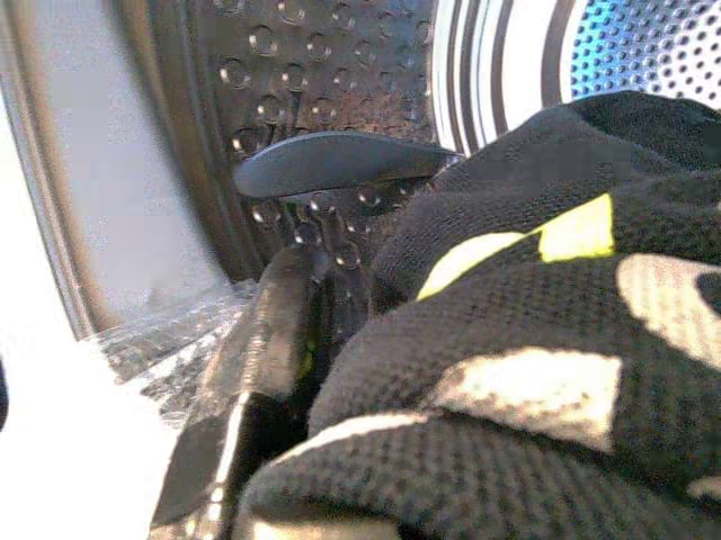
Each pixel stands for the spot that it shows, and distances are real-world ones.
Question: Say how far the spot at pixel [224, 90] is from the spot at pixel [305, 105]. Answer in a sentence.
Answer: The distance separating the spot at pixel [224, 90] and the spot at pixel [305, 105] is roughly 8.4cm.

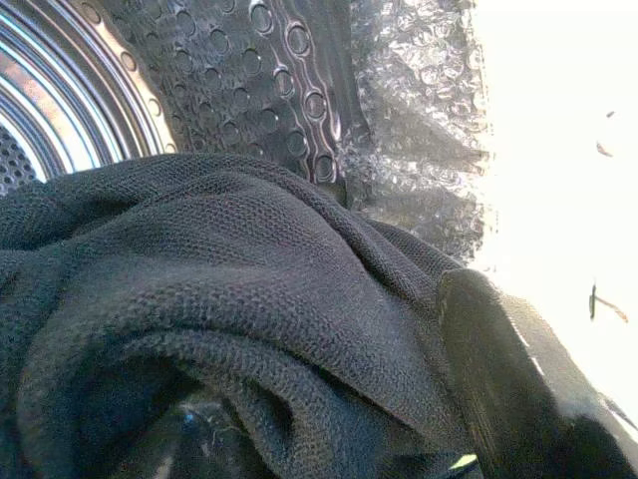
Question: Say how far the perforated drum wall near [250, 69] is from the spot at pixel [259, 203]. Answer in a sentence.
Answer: The distance separating the perforated drum wall near [250, 69] and the spot at pixel [259, 203] is roughly 26.5cm.

